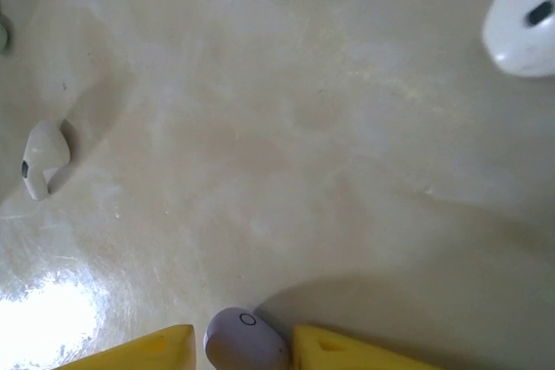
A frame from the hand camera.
Q1. If the arm is centered on the white earbud at x=43, y=157 and needs to be centered on the lavender earbud at x=246, y=352, does it move right or left in the camera view?
A1. Right

Q2. Looking from the camera, on which side of the lavender earbud at x=246, y=352 would you find the white earbud at x=43, y=157, left or right?
A2. Left

